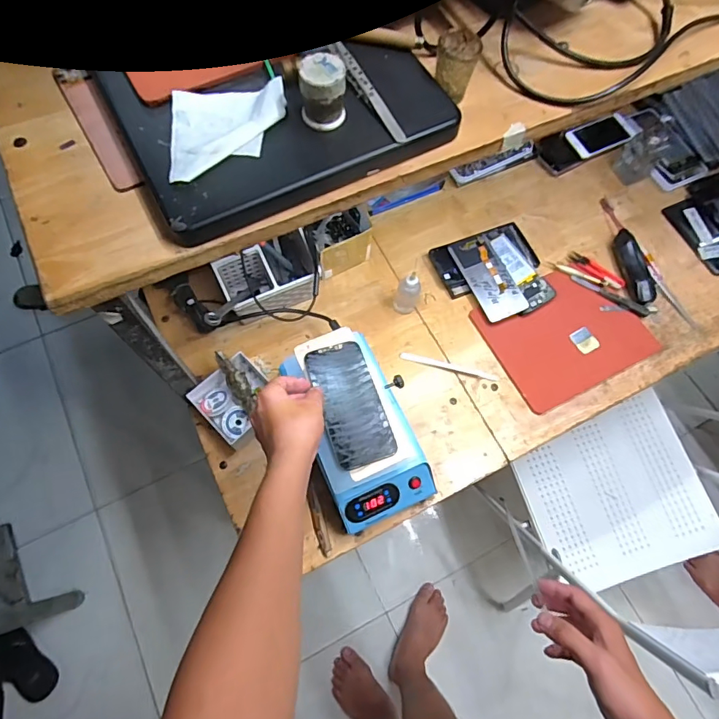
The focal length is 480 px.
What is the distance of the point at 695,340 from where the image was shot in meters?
0.772

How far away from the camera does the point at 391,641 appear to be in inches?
48.16

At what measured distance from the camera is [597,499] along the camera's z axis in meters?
0.976

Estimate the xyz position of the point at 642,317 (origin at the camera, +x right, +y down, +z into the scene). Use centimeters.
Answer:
(46.5, -6.9, 78.2)

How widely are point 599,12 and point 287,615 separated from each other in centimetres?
63.0

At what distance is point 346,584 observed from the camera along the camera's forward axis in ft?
4.139

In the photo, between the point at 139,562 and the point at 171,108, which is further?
the point at 139,562

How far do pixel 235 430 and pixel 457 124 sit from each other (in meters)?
0.487

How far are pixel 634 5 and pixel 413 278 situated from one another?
15.17 inches

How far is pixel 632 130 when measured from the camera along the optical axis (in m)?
0.884

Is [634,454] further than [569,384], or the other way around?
[634,454]

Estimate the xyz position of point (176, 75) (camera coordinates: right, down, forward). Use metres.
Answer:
(-0.147, -0.228, 0.381)

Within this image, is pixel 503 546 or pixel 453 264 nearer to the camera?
pixel 453 264

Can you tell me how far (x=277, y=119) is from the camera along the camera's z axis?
0.376 meters

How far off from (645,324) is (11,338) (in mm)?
1667

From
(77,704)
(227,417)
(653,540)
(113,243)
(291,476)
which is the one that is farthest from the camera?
(77,704)

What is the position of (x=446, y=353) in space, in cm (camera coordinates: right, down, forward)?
(14.0, -1.0, 76.8)

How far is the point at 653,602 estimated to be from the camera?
124.4cm

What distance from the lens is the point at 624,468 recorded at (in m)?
0.995

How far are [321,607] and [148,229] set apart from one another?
1149mm

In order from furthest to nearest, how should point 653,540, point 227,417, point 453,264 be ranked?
point 653,540 → point 453,264 → point 227,417

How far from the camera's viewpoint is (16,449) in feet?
4.401

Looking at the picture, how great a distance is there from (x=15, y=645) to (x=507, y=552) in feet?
4.060
